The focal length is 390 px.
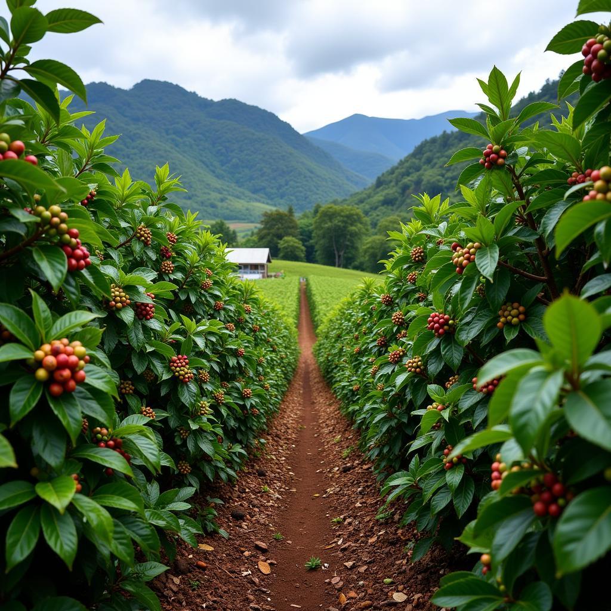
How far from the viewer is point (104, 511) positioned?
1471 mm

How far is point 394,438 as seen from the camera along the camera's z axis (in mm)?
3992

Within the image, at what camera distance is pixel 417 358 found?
3.00 metres

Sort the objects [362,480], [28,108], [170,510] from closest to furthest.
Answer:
[28,108]
[170,510]
[362,480]

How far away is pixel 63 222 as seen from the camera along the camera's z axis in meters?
1.70

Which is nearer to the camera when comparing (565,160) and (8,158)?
(8,158)

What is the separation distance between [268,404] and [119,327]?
4496 mm

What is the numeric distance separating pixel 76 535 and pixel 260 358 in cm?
527

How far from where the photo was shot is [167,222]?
12.6 ft

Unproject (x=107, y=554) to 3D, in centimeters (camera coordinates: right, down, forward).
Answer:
(-78, 99, 155)

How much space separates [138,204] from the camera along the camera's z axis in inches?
140

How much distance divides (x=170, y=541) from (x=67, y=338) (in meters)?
2.24

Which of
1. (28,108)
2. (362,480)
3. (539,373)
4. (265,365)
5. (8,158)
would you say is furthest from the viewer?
(265,365)

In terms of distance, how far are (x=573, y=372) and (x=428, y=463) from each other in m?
1.59

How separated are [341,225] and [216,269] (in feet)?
230

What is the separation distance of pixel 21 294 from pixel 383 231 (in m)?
73.4

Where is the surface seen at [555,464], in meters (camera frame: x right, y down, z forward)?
(0.85, 0.54, 1.33)

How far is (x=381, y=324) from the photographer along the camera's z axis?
4.21m

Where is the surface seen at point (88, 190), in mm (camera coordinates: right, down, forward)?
(-1032, -545, 1854)

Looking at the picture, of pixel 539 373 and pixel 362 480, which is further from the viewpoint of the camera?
pixel 362 480

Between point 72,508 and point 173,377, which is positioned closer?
point 72,508

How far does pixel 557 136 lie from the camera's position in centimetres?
194

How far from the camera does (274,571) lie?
3629 millimetres
